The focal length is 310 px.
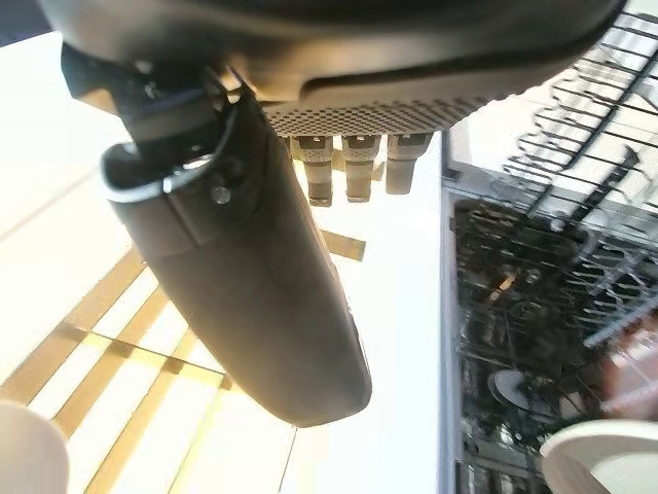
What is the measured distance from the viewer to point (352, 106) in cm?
6.4

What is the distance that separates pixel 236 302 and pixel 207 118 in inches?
1.37

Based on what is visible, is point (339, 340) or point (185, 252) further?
point (339, 340)

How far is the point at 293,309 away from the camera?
0.069 meters

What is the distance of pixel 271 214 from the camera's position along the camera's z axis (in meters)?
0.061

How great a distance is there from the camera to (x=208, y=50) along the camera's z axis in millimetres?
44

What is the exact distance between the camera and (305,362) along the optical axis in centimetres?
7.8

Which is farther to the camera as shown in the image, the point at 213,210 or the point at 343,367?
the point at 343,367

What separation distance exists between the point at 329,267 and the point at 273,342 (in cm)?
2.2

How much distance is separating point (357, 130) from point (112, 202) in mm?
56

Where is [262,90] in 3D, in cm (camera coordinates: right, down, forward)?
(-1.1, -2.8, 5.3)

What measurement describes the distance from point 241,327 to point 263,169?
0.034 metres

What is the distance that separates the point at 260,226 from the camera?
0.199 feet

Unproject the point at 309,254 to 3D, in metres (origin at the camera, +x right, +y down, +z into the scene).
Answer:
(-0.004, -0.001, 0.070)

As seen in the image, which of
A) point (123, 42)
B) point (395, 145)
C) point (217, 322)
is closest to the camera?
point (123, 42)

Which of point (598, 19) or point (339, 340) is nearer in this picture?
point (598, 19)

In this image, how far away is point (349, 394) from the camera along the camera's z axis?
3.61 inches

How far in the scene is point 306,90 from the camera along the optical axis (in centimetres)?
5.5

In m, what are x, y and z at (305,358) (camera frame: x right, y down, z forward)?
(-0.006, 0.025, 0.077)

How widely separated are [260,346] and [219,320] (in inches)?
0.45

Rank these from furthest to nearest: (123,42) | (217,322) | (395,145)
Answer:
(395,145)
(217,322)
(123,42)

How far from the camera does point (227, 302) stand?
2.53 inches
